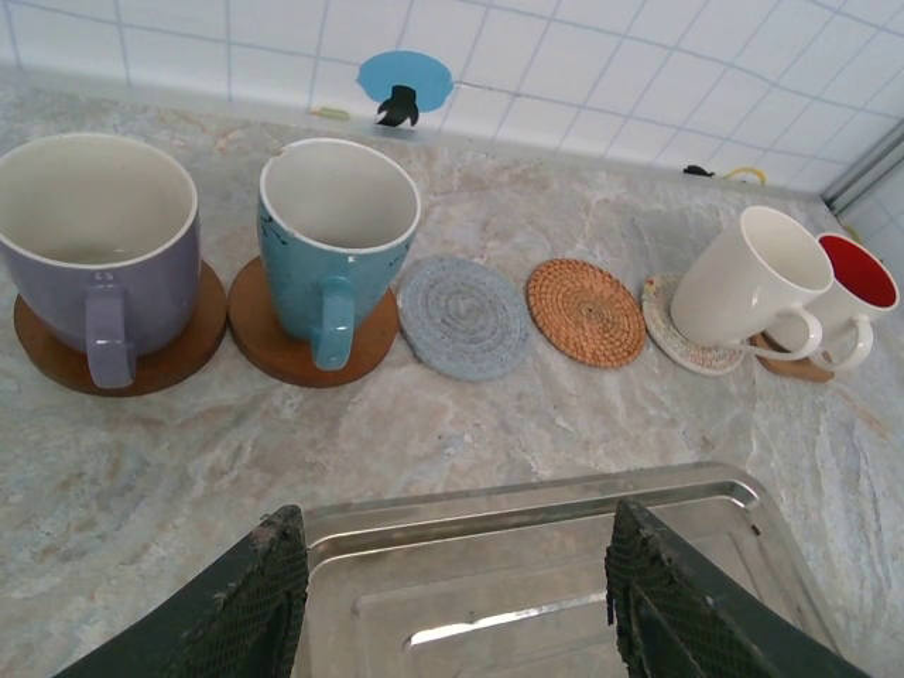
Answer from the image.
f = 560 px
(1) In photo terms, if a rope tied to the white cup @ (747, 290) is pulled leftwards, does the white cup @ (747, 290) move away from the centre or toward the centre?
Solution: toward the centre
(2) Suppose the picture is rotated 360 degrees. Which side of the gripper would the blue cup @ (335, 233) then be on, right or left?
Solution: left
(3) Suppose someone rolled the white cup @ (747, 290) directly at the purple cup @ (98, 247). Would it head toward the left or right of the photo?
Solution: left
